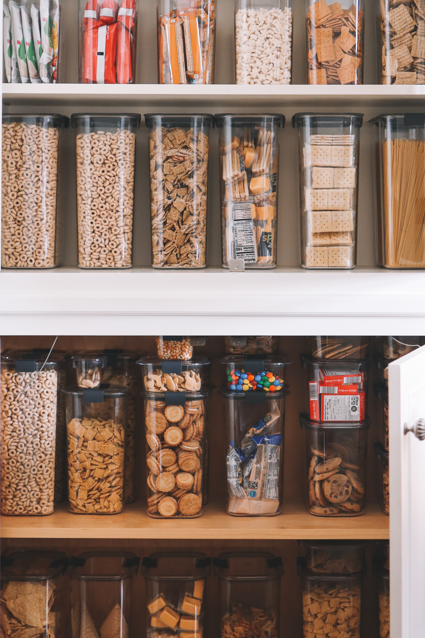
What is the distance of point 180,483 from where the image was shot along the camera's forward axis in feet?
5.86

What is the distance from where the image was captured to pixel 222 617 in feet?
6.04

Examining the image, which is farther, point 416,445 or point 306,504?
point 306,504

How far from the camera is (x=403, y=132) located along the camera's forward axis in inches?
67.6

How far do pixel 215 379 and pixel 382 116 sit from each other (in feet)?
2.53

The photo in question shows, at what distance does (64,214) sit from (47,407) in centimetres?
49

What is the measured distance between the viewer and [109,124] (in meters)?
1.74

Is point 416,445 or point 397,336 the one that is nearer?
point 416,445

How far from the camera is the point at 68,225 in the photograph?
2.03 m

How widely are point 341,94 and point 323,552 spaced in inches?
38.7

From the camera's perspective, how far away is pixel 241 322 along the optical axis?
1.72 m

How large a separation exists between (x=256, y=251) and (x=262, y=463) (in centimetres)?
45

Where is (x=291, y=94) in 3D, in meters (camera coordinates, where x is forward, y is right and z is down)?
(1.66, 0.17, -0.47)

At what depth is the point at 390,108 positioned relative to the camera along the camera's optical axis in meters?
1.84

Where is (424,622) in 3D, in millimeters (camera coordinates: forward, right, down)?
(1595, 398, 562)

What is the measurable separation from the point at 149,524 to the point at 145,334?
39cm

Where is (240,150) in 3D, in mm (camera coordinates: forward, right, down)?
(1740, 61, -366)

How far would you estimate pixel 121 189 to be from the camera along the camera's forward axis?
1.76 meters

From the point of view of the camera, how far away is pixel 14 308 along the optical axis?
1720 mm

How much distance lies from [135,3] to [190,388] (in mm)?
848
